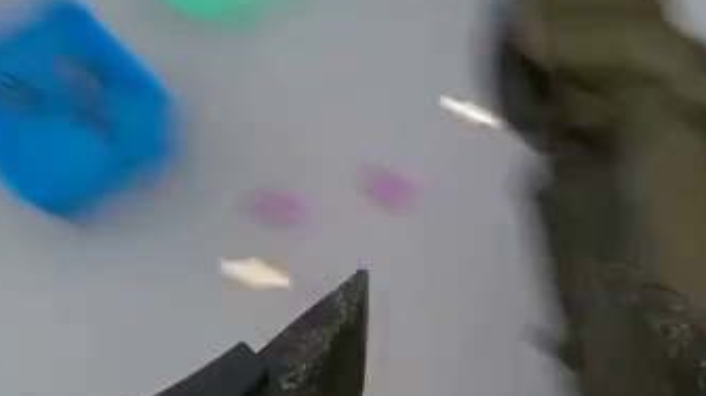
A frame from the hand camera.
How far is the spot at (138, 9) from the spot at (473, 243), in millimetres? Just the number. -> 349
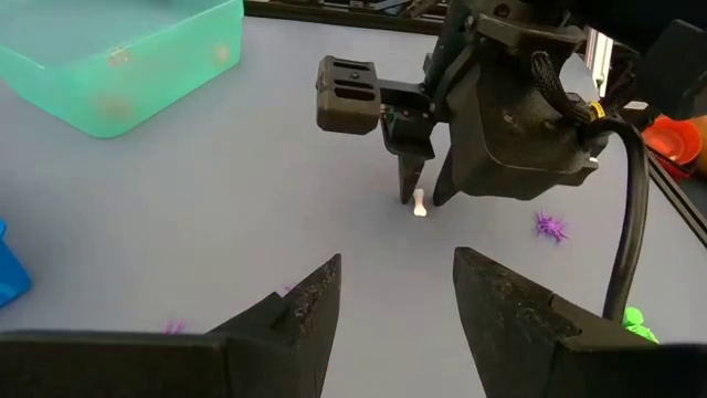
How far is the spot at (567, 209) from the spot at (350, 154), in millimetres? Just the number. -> 190
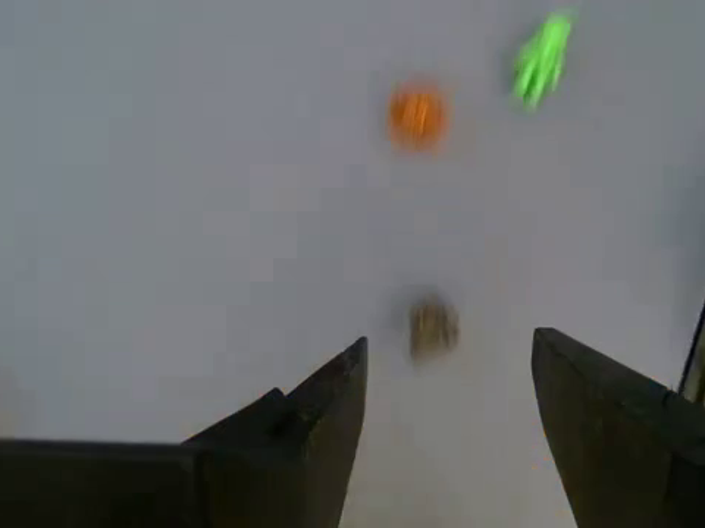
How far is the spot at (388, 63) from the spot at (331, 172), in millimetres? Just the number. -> 49
